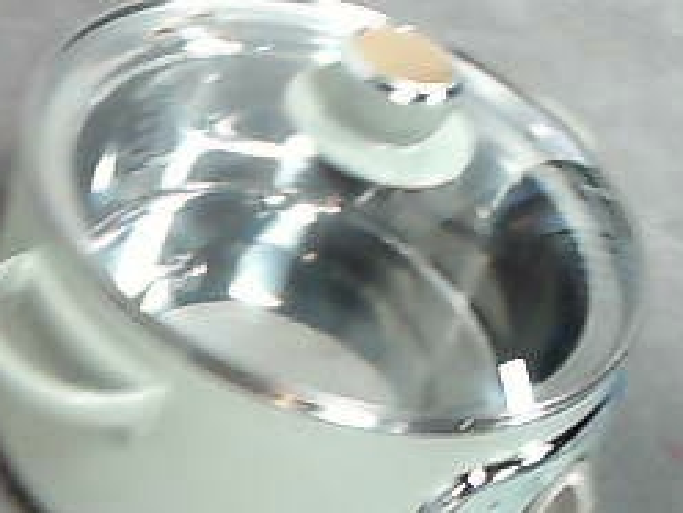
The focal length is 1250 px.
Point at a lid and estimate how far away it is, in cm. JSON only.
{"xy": [293, 255], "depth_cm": 57.1}
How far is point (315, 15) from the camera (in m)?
0.537
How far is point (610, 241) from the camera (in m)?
0.502
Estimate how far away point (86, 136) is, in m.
0.460
